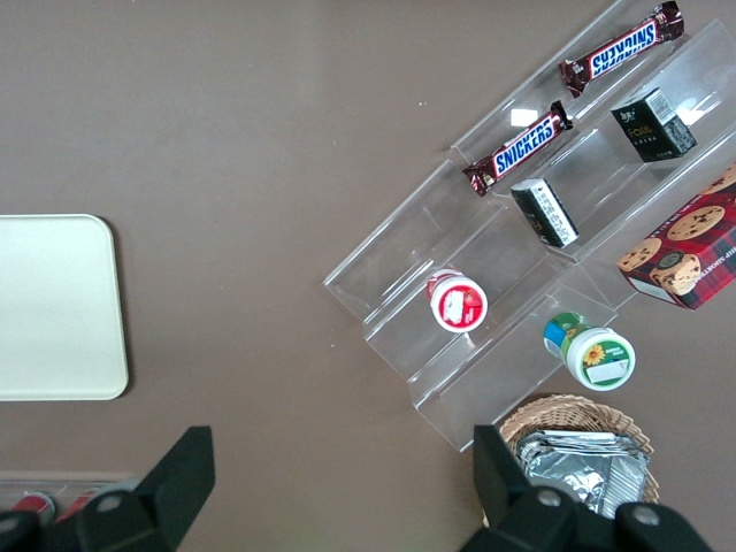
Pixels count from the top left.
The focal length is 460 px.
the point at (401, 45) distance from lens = 22.3 in
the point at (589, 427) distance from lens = 24.5 in
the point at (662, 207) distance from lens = 22.8 in
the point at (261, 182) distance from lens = 23.4 in
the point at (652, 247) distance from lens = 16.1 in
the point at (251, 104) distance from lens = 22.8 in
